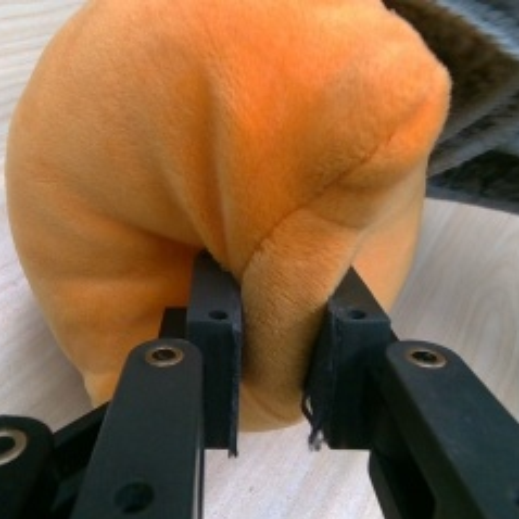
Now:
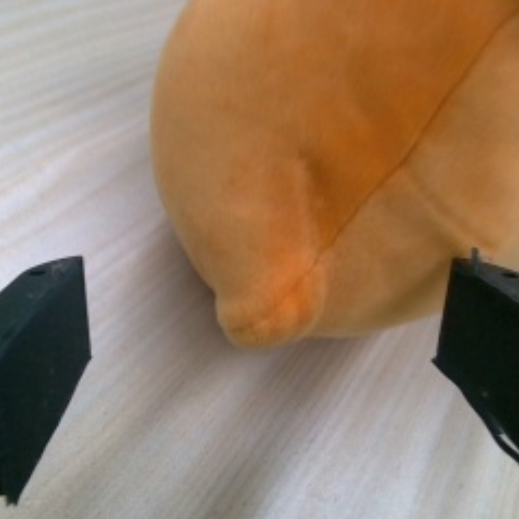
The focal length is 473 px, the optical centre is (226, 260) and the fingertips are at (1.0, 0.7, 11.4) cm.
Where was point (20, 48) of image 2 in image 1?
out of view
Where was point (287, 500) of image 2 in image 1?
out of view
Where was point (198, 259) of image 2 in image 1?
[54, 325]
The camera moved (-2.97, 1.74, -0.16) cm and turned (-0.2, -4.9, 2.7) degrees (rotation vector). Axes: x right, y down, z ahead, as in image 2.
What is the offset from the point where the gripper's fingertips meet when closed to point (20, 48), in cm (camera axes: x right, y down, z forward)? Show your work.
In image 1: out of view, so can't triangulate
Estimated depth ≈ 21.2 cm
Right of the camera = (x − centre x) × depth / focal length = (20 − 226) × 21.2 / 473 = -9.2 cm
Down from the camera = (y − centre y) × depth / focal length = (48 − 260) × 21.2 / 473 = -9.5 cm
Offset = (right, down, depth) − fingertips = (-9.2, -9.5, 21.2) − (1.0, 0.7, 11.4) = (-10.2, -10.2, 9.8) cm
If I closed now, would that point be between the fingertips? no
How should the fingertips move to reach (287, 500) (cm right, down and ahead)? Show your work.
In image 1: out of view, so can't triangulate
Estimated depth ≈ 12.6 cm
Right of the camera = (x − centre x) × depth / focal length = (287 − 226) × 12.6 / 473 = 1.6 cm
Down from the camera = (y − centre y) × depth / focal length = (500 − 260) × 12.6 / 473 = 6.4 cm
Offset = (right, down, depth) − fingertips = (1.6, 6.4, 12.6) − (1.0, 0.7, 11.4) = (0.6, 5.7, 1.2) cm
If I closed now, would that point be between the fingertips? no
